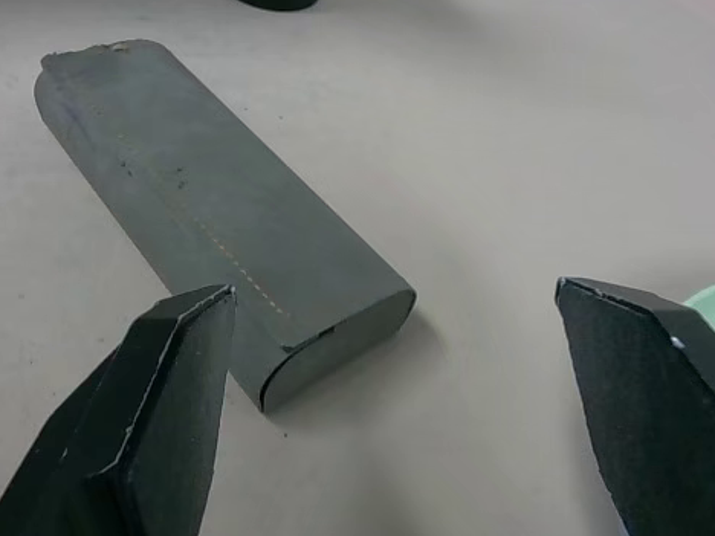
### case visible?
yep

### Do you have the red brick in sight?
nope

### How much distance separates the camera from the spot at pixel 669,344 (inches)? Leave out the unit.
2.9

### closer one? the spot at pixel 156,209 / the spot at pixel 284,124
spot at pixel 156,209

